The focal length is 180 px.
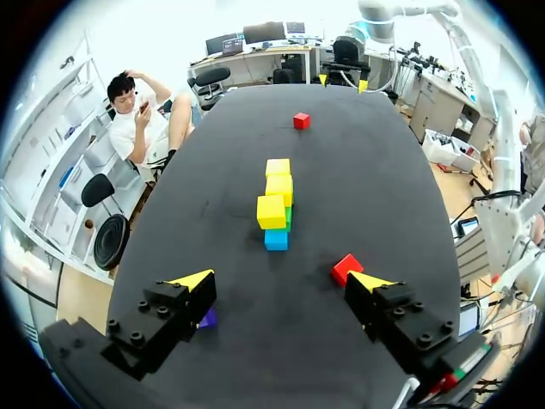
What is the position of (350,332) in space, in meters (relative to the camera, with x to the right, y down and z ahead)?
(0.103, 0.172, 0.183)

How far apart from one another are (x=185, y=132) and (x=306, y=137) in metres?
0.82

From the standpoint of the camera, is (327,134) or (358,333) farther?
(327,134)

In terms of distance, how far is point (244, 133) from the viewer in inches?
17.82

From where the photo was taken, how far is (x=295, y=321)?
20.5 cm

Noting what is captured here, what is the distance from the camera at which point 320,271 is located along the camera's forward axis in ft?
0.79

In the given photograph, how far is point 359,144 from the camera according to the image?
0.38 m

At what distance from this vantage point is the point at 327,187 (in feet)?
1.05

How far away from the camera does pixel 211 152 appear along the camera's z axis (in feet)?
1.40

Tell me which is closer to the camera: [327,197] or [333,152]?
[327,197]

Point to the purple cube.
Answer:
(207, 320)

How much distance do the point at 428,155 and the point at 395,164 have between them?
1.62 metres

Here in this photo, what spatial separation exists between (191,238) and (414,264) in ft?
1.26

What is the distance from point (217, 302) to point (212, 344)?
0.07m

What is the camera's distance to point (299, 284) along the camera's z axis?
0.767ft

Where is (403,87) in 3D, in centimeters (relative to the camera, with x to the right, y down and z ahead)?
(171.7, -158.4, 154.4)

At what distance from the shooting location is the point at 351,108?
18.84 inches

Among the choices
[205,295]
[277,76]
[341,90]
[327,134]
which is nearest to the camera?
[205,295]
